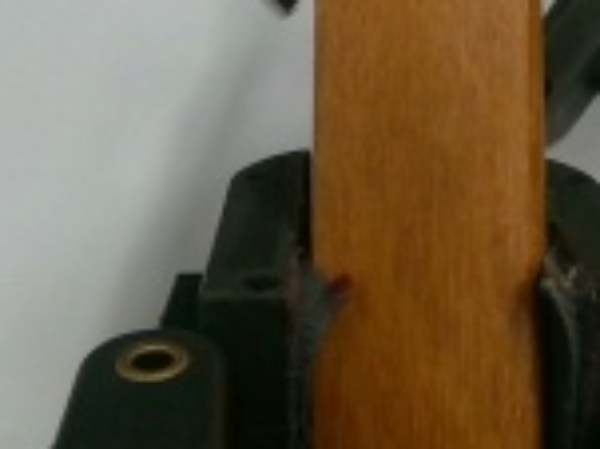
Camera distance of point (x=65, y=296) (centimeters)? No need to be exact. Around 28 cm
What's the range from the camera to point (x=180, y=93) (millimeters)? Around 324 mm
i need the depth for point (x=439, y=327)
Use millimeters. Around 82 mm
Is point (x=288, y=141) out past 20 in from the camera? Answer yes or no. No
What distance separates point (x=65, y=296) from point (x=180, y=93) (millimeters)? Around 90 mm
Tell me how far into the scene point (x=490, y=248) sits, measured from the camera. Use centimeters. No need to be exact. Around 8 cm
